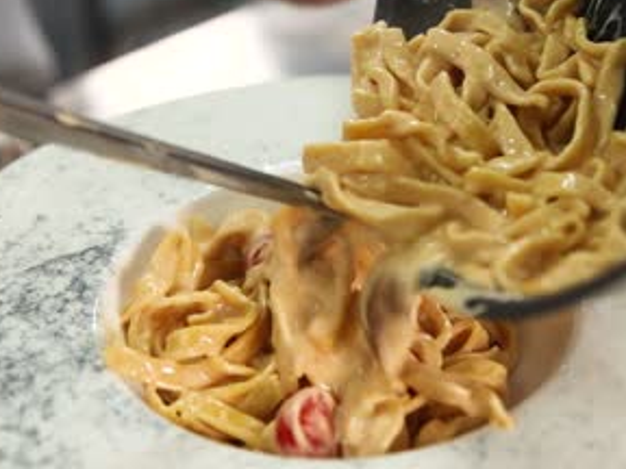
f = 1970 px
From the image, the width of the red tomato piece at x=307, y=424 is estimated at 0.024 m.
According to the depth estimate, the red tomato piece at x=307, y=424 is 0.695 m from the camera.
